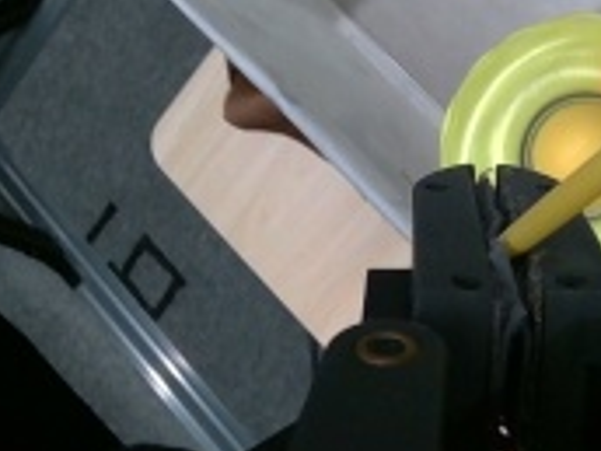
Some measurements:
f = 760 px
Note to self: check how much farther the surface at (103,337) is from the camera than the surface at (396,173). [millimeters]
1119 mm.
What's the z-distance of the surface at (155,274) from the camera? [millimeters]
1414 mm.
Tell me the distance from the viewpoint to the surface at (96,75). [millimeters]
1406 mm.
